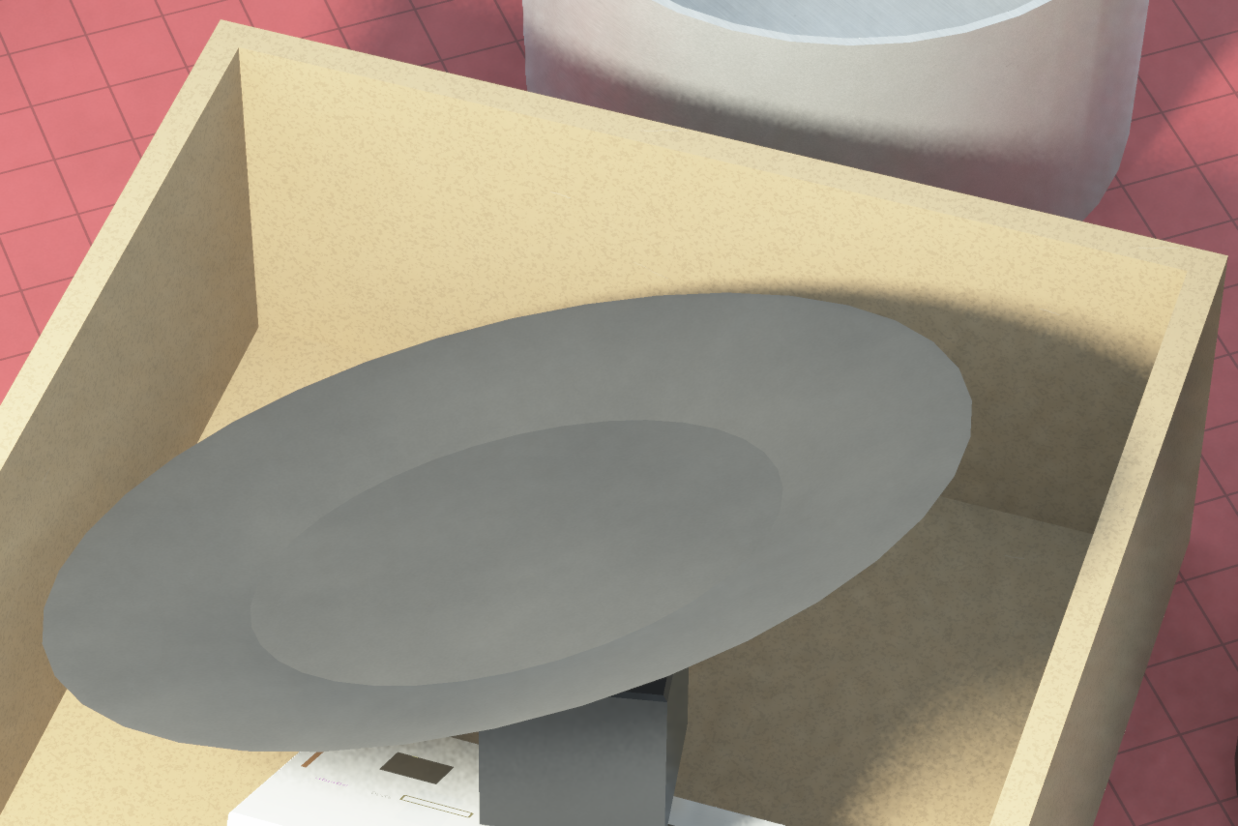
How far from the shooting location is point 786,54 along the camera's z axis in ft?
4.724

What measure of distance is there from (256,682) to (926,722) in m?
0.241

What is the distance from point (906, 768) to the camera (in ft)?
4.581

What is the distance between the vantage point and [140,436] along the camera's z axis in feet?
4.673

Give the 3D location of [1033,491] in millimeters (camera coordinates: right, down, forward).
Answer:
(122, 23, 1451)

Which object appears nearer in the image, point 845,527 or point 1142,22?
point 845,527

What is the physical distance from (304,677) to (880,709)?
222mm

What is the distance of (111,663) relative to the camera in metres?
1.265

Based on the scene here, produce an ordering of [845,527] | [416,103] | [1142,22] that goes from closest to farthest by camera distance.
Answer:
[845,527], [416,103], [1142,22]

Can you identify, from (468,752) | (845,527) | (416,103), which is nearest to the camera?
(845,527)

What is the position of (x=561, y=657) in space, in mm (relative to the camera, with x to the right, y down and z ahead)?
(-14, 61, 1229)

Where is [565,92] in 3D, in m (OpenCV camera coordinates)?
(-0.016, -0.098, 1.516)

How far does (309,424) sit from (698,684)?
5.44 inches

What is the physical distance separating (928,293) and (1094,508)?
91 millimetres

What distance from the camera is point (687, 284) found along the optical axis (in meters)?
1.436

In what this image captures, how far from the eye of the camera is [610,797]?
126.9 cm

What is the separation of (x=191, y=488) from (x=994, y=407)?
24.0 cm

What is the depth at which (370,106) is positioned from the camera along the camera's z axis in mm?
1426

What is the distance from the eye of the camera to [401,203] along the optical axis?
145.1cm

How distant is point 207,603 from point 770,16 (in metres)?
0.387

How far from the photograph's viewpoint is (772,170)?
4.568 feet

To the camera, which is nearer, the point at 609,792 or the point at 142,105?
the point at 609,792

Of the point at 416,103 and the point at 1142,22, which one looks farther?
the point at 1142,22
